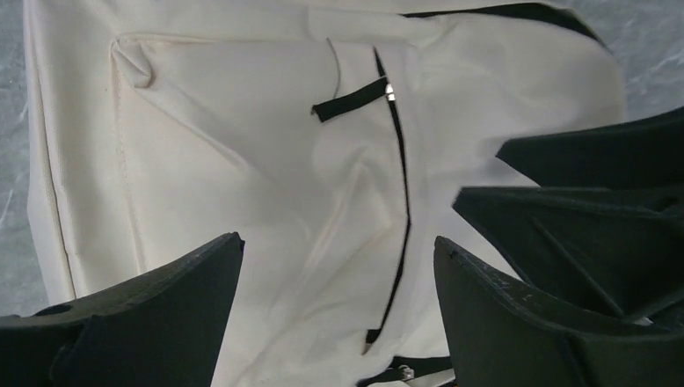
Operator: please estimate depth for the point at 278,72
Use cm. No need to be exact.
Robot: 24 centimeters.
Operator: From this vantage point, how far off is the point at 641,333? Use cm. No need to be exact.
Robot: 6 centimeters.
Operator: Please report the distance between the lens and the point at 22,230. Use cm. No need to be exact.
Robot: 27 centimeters.
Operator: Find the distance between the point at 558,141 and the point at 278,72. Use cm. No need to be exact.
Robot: 17 centimeters.
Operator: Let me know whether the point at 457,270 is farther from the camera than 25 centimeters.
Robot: No.
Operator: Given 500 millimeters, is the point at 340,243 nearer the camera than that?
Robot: Yes.
